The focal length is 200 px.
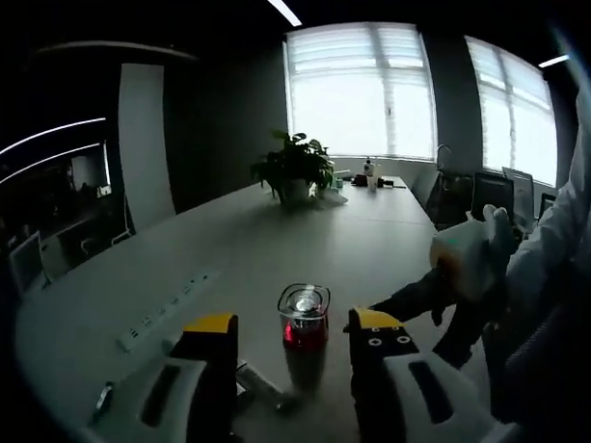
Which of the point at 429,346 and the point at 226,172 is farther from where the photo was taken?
the point at 226,172

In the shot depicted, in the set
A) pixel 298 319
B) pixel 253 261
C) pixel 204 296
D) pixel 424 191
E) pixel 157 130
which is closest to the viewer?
pixel 298 319

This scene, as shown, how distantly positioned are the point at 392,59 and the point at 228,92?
2270 millimetres

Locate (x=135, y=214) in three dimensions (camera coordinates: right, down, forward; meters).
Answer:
(-2.090, -0.087, 2.053)

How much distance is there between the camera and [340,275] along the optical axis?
0.43 m

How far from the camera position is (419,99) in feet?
5.50

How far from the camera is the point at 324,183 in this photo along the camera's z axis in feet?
3.07

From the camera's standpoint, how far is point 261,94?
7.415 feet

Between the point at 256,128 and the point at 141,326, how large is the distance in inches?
102.82

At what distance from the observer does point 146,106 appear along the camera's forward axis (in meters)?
1.86

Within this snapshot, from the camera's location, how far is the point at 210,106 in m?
2.57

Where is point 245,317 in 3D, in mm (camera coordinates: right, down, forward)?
(-89, 172, 328)

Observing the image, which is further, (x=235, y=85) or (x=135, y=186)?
(x=235, y=85)

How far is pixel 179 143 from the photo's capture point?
112.77 inches

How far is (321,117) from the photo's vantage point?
2.21 meters

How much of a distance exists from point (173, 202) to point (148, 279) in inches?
109.86

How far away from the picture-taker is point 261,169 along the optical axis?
897mm

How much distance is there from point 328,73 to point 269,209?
2.08 meters

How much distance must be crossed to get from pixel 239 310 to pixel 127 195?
2.60 meters

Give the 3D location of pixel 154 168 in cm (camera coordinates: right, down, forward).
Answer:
(-194.3, -73.2, 224.8)

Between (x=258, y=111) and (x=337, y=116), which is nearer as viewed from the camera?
(x=337, y=116)

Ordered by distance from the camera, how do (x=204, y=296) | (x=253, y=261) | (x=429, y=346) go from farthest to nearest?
(x=253, y=261), (x=204, y=296), (x=429, y=346)

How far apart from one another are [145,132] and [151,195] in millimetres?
880
